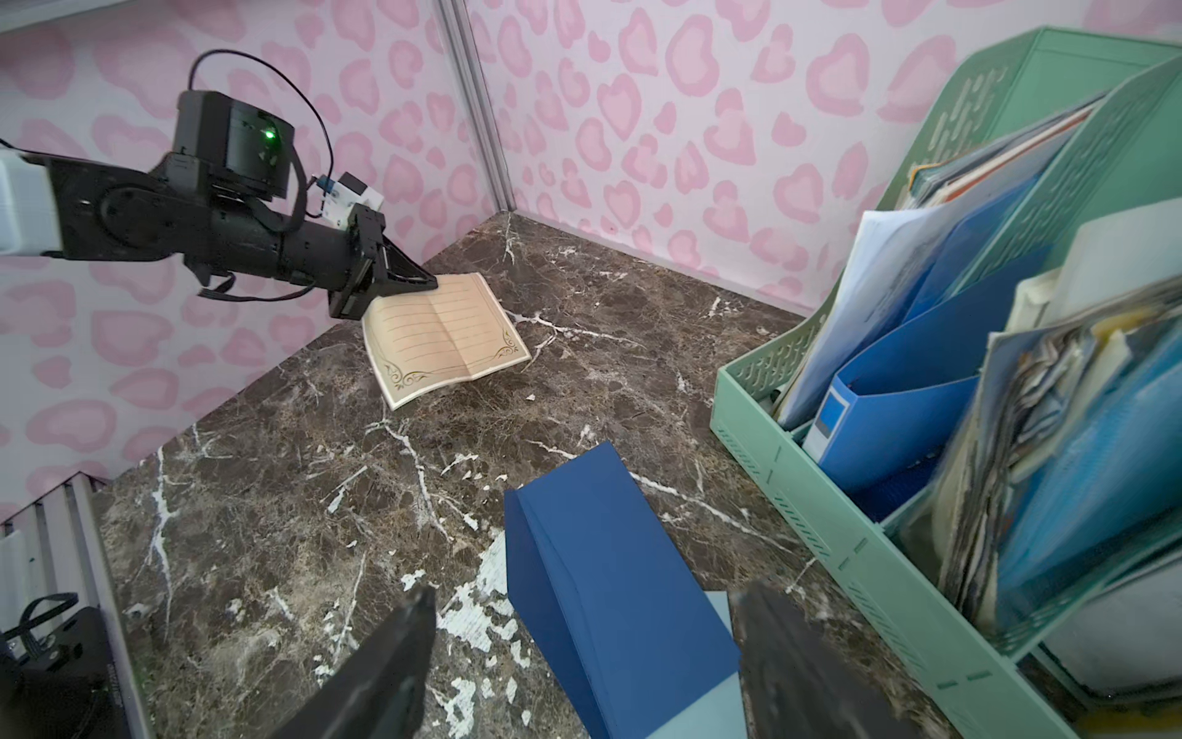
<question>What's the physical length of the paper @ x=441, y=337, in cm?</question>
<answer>15.3 cm</answer>
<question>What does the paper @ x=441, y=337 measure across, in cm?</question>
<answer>10.7 cm</answer>
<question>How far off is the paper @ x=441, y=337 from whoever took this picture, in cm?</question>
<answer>43.6 cm</answer>
